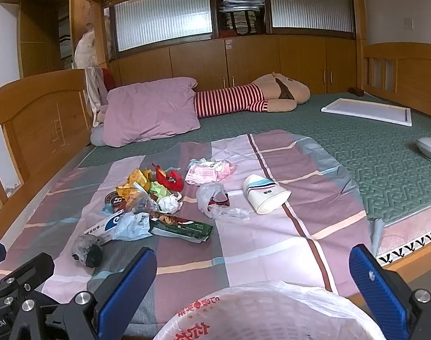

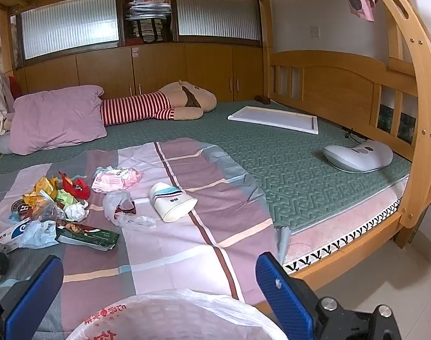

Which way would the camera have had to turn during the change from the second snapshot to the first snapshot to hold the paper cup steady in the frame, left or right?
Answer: right
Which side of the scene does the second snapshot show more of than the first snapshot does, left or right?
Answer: right
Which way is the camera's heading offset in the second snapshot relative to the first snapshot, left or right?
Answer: right
